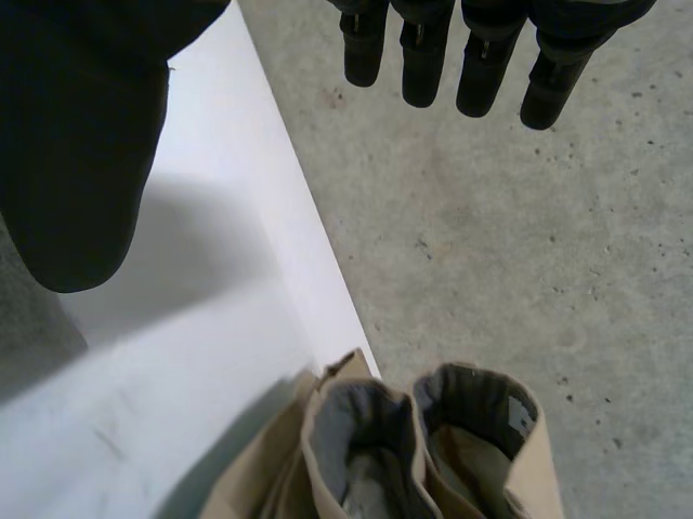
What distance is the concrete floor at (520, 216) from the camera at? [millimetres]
483 millimetres
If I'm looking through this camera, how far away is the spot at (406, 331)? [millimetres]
537 millimetres
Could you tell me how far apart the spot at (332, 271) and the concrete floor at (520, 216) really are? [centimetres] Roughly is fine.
22 centimetres
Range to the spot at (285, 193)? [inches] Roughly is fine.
18 inches
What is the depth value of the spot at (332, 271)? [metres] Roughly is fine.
0.51 metres
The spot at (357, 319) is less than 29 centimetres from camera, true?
nope
